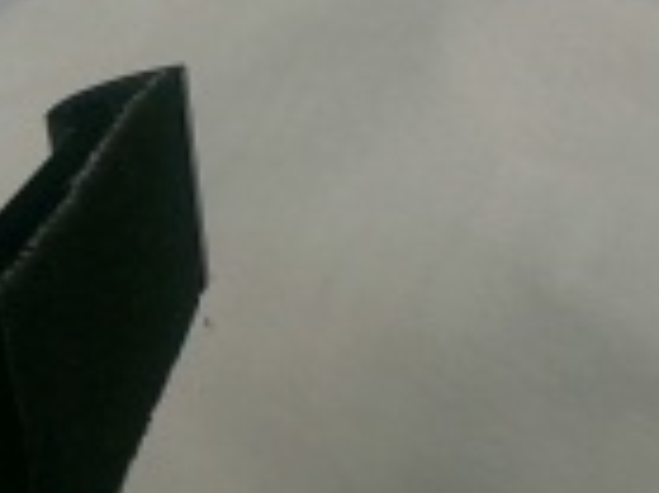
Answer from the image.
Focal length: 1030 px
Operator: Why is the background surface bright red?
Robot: It isn't red; it's pale grey.
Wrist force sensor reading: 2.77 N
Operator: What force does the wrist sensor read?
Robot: 2.77 N
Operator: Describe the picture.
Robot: A dark, angular piece, likely part of the gripper, juts in over a plain, blurry pale grey surface.
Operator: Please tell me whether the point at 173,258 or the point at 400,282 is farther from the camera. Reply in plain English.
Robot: The point at 400,282 sits farther back.
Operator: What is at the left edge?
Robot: A dark, angular piece, probably a gripper finger
